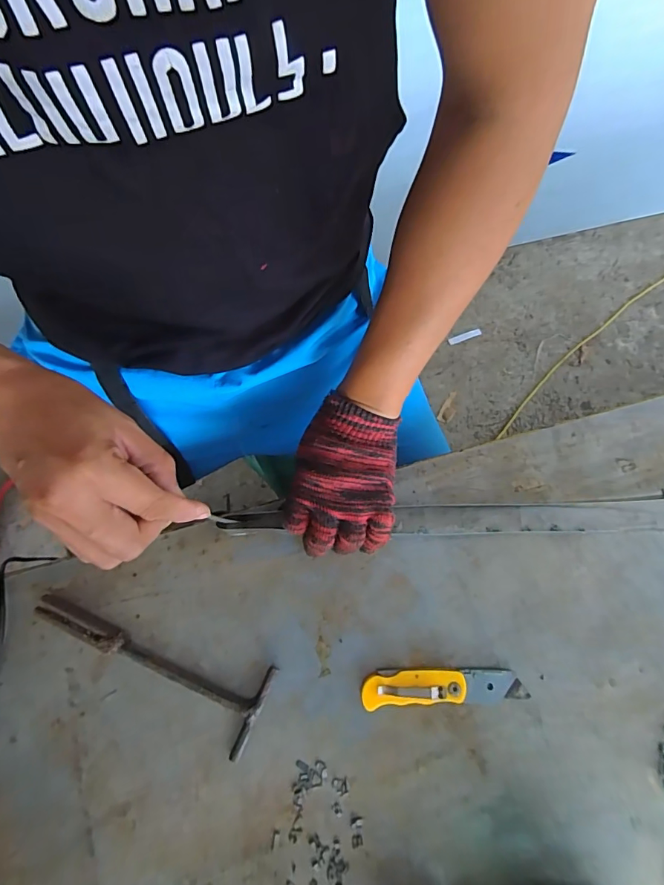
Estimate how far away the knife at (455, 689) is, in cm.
39.6
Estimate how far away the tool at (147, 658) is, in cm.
40.4
